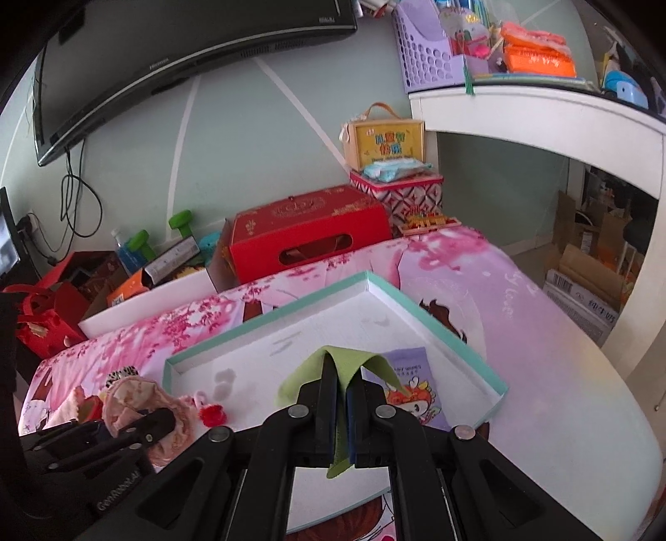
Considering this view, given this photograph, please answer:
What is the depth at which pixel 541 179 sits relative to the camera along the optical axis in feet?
2.947

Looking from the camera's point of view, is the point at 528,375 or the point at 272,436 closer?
the point at 272,436

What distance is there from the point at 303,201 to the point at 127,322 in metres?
0.507

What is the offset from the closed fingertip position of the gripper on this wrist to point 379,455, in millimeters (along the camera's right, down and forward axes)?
(11, 12, -64)

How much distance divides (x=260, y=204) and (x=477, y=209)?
822mm

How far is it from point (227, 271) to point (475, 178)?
0.915 meters

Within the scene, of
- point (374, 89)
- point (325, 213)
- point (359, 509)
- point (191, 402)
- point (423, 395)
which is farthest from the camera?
point (374, 89)

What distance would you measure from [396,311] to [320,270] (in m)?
0.157

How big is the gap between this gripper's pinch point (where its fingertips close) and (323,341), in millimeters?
158

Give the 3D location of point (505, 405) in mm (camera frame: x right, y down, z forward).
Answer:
(150, 99, 177)

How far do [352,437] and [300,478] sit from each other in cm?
14.4

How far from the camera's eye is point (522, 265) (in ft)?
3.427

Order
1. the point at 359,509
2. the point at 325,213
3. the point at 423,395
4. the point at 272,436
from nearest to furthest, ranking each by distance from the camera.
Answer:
the point at 272,436 → the point at 359,509 → the point at 423,395 → the point at 325,213

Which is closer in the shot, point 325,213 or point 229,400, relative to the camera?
point 229,400

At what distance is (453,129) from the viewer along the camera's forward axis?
1.521ft

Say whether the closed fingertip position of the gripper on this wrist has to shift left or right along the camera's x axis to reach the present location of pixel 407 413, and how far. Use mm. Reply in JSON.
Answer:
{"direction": "right", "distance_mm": 23}

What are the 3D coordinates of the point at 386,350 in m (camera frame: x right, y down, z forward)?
(0.051, 0.058, 0.258)

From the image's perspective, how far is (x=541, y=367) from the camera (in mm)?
192

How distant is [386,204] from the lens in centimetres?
56.7

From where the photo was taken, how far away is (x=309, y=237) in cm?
49.7

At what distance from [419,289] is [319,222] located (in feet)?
0.850

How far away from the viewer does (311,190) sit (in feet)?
2.293

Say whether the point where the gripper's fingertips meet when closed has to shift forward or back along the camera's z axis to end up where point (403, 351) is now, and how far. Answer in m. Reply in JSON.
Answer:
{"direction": "forward", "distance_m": 0.109}

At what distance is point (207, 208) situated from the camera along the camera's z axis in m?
0.635

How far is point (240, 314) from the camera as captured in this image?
354mm

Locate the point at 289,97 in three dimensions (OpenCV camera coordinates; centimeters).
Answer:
(-12.8, -52.6, 52.7)

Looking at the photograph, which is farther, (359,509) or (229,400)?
(229,400)
